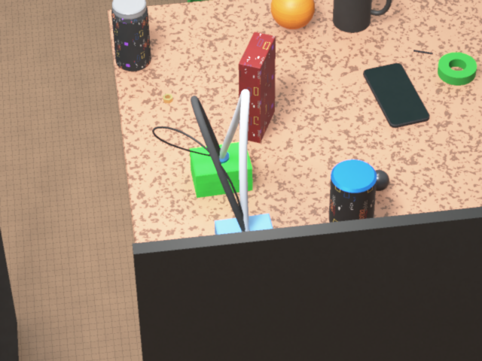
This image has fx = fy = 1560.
Operator: Please tell me the depth of the phone at column 396, row 95 as seen from the camera. Measure in feet.
Robot: 9.1 feet
Operator: What distance is the jar at column 131, row 34 from the camera at in feet?
Robot: 9.1 feet
Operator: How far from the camera would you say the can at column 352, row 191 is in feet?
Robot: 8.1 feet
Operator: Need to know the nearer one: the point at column 430, row 341 or the point at column 294, row 50.
Robot: the point at column 430, row 341
